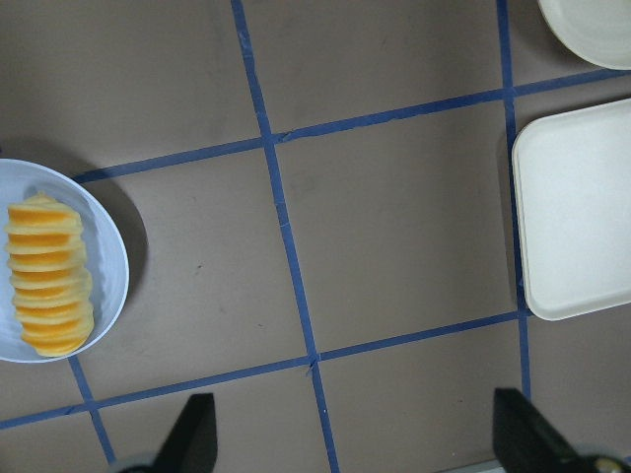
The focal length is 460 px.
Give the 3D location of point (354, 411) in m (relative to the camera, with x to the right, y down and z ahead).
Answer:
(0.038, 0.207, 0.529)

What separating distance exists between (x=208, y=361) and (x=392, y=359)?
0.671ft

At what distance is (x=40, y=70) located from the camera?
404mm

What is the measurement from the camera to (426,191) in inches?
18.33

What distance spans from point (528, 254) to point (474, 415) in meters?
0.21

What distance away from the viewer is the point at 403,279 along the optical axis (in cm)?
49.0

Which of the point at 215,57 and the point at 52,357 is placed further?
the point at 52,357

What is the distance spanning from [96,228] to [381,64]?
317 mm

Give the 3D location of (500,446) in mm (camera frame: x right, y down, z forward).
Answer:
(55, 66, 141)

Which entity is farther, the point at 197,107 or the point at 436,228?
the point at 436,228

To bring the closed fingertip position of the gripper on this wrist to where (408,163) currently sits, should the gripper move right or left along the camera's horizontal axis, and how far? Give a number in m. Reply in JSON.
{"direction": "right", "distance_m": 0.076}

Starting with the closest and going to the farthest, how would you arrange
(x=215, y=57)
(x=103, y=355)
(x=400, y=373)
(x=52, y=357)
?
(x=215, y=57) → (x=52, y=357) → (x=103, y=355) → (x=400, y=373)

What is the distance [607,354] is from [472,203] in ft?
0.86

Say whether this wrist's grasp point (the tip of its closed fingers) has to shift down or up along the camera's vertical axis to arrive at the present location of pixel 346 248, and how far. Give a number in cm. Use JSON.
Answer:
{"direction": "up", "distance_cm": 4.4}

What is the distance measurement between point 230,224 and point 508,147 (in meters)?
0.29

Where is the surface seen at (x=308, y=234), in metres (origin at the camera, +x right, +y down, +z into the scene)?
(-0.014, 0.001, 0.467)

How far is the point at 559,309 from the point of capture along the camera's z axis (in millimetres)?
513

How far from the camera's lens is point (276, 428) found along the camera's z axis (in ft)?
1.73

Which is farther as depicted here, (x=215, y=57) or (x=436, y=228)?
(x=436, y=228)

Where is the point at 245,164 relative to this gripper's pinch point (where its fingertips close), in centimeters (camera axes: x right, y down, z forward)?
(-8.5, -12.7, 28.2)

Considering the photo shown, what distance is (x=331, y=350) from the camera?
50.5cm

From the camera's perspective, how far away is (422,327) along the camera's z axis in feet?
1.67

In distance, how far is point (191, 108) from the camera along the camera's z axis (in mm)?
424

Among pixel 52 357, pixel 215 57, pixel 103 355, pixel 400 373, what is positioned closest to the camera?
pixel 215 57

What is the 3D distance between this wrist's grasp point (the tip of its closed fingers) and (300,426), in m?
0.41

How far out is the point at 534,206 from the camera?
47.7cm

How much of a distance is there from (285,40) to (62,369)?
0.41 metres
